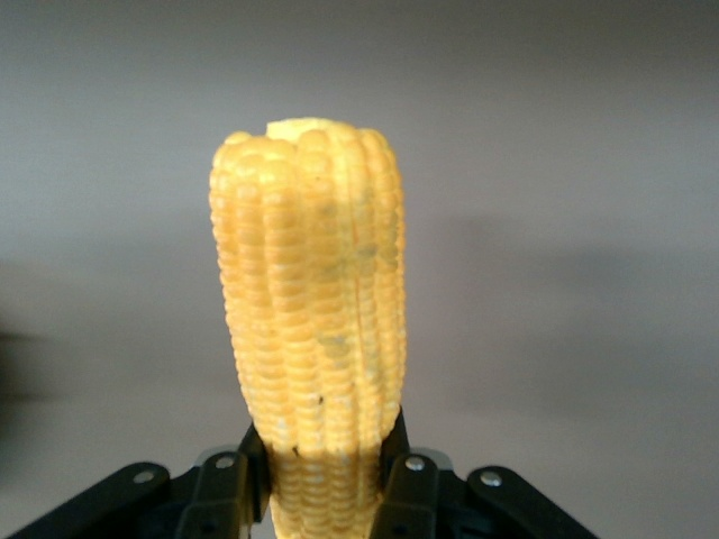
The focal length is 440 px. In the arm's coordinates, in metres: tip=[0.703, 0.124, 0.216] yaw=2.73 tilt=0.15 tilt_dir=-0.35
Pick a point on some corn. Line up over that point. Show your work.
Corn: pixel (312, 326)
Going straight down, the gripper lands at: (333, 429)
Offset right in the picture ≈ 0.005 m (measured parallel to the ground, though from here the point appears left of the landing spot)
Offset up in the picture ≈ 0.051 m
Picture right, in the arm's axes = (cos(yaw), sin(yaw)) = (cos(2.73), sin(2.73)) = (-0.916, 0.400)
Picture up, in the arm's axes = (-sin(yaw), cos(yaw)) = (-0.400, -0.916)
Move = offset right · picture right + offset up · picture up = 0.005 · (-0.916, 0.400) + 0.051 · (-0.400, -0.916) = (-0.025, -0.045) m
Goal = tip + move = (0.703, 0.124) + (-0.025, -0.045) = (0.678, 0.079) m
Distance to move = √((-0.025)² + (-0.045)²) = 0.051 m
Lined up before the move (within 0.02 m)? 0.051 ≥ 0.02, so no
